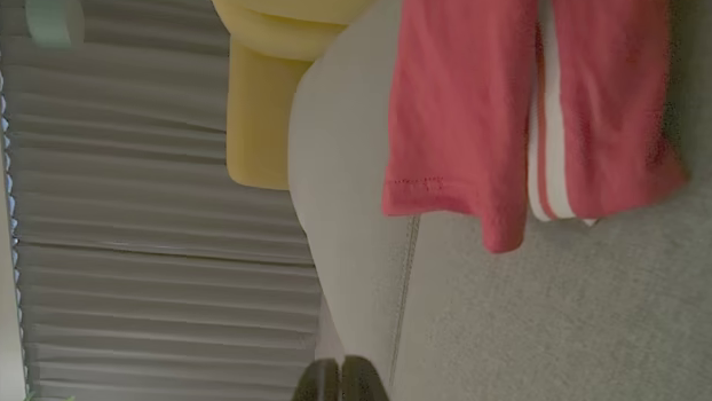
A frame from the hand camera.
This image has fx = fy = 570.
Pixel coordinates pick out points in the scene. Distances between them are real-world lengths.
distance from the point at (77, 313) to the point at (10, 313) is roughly 0.4 meters
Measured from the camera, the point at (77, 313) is 3.6 meters away.
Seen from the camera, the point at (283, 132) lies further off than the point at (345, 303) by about 2.1 meters.
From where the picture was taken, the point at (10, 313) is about 3.4 meters away.
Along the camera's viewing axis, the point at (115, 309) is 3.7 meters out.
